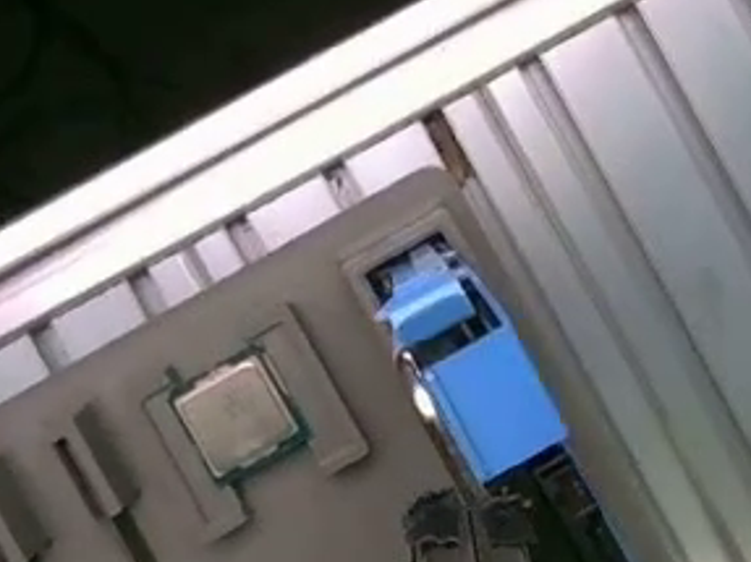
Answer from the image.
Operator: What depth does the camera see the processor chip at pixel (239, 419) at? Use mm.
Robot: 349mm
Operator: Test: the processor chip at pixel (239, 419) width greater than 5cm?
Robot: nope
